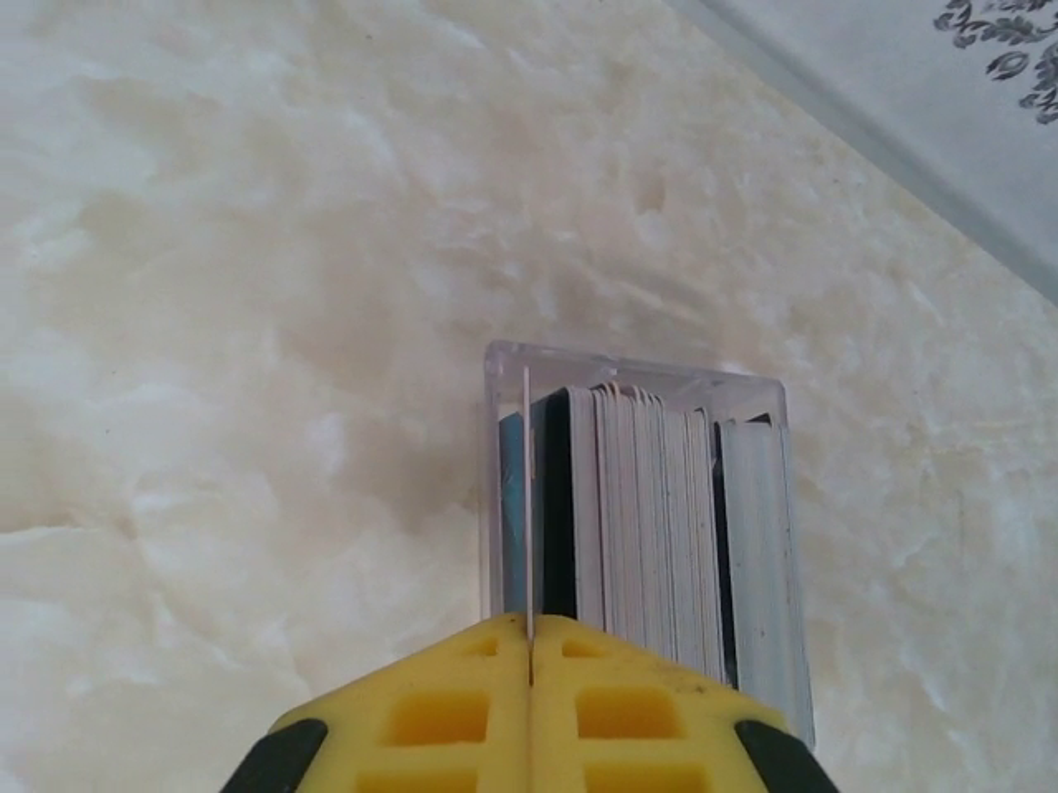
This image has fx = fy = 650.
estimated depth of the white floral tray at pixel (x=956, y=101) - 300 mm
